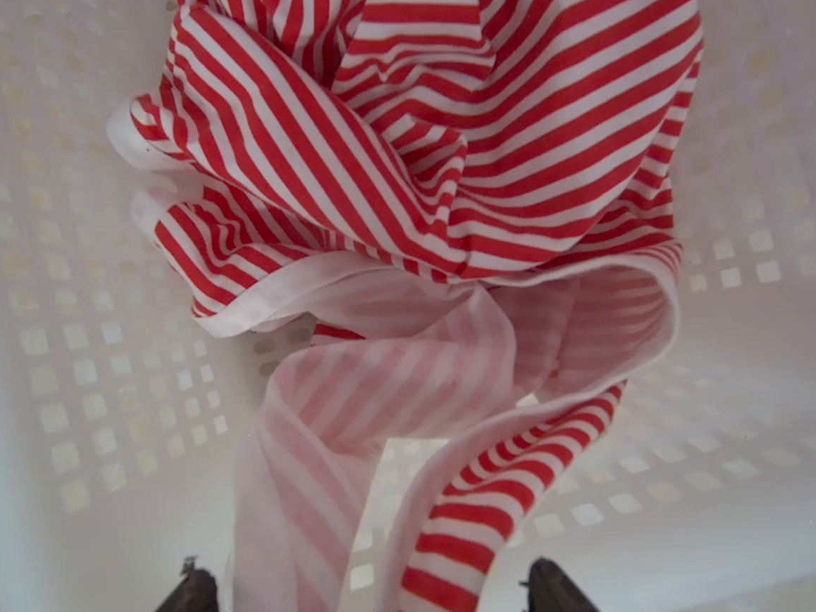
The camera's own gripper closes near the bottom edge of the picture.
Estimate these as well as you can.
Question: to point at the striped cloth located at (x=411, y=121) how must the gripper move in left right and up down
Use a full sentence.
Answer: Aligning the claw with the striped cloth located at (x=411, y=121) in the tool frame takes 11 millimetres to the right and 74 millimetres up.

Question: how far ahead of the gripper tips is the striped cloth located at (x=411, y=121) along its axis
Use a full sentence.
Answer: The approach-axis offset between the TCP and the striped cloth located at (x=411, y=121) is 110 millimetres.

